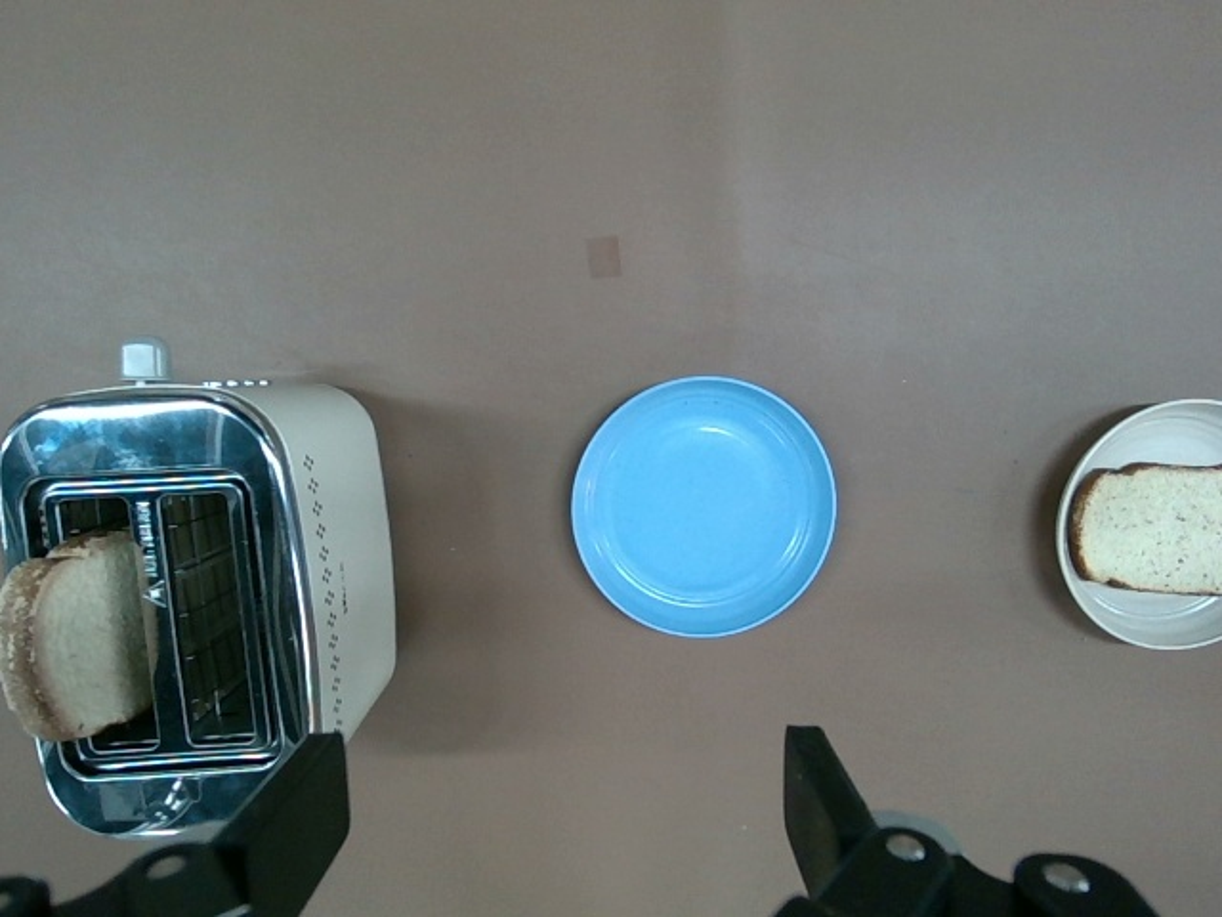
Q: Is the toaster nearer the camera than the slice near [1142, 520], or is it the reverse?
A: That's the toaster.
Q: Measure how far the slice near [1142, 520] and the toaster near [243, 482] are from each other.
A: The distance is about 0.633 m.
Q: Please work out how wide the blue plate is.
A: My estimate is 0.199 m.
